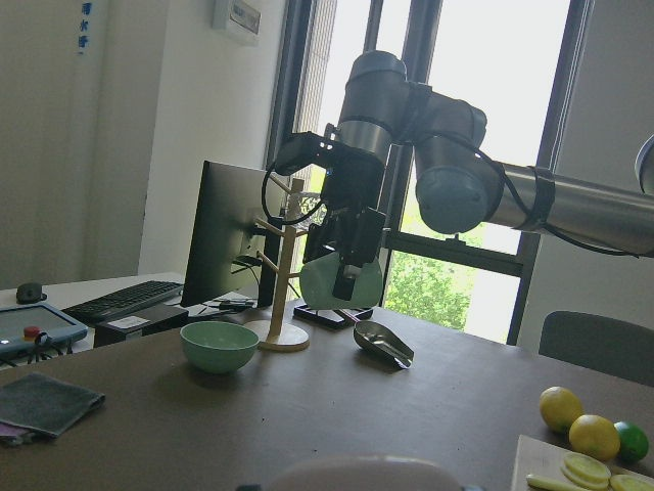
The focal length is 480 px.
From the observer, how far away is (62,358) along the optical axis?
750mm

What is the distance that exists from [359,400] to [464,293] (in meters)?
2.16

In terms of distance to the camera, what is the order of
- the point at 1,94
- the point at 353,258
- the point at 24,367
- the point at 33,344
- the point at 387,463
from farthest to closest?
the point at 1,94 > the point at 33,344 > the point at 24,367 > the point at 353,258 > the point at 387,463

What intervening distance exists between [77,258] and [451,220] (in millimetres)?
2470

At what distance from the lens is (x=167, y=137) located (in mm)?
2432

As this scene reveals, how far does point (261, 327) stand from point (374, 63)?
62.7cm

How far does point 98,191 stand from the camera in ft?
8.19

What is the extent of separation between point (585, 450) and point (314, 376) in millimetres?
433

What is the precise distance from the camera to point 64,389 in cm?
63.7

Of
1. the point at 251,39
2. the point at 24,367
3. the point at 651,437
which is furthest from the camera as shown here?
the point at 251,39

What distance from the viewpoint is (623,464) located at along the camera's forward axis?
703 mm

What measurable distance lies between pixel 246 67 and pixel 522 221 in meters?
2.64

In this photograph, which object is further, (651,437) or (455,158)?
(651,437)

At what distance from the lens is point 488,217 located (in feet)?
1.88

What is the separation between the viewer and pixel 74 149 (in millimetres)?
2428

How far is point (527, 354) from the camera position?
119.8cm

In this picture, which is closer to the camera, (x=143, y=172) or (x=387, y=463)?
(x=387, y=463)

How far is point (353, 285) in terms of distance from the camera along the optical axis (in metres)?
0.55

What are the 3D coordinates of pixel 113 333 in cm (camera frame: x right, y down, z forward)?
(-45.2, 18.1, 100.7)

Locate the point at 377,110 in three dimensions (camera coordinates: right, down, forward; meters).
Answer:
(0.061, -0.168, 0.580)

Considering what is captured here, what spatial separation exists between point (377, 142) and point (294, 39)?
288.9 cm

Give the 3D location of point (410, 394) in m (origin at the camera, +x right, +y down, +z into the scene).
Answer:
(0.146, 0.257, 0.838)
